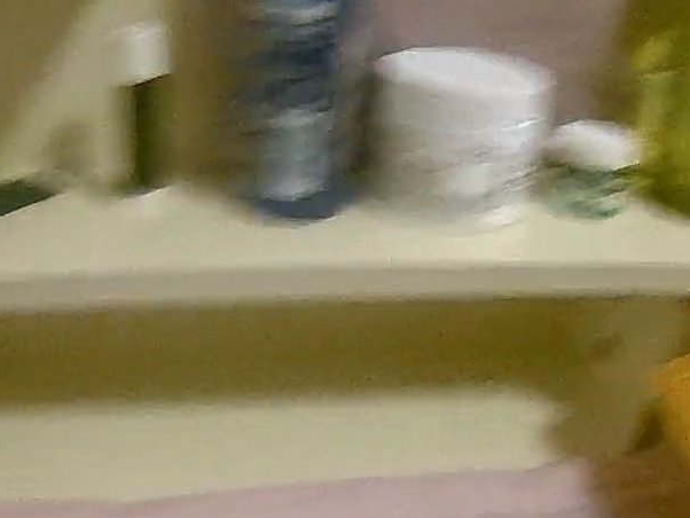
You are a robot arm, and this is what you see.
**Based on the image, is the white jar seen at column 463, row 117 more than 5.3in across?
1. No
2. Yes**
1. No

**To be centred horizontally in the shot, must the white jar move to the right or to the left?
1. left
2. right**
1. left

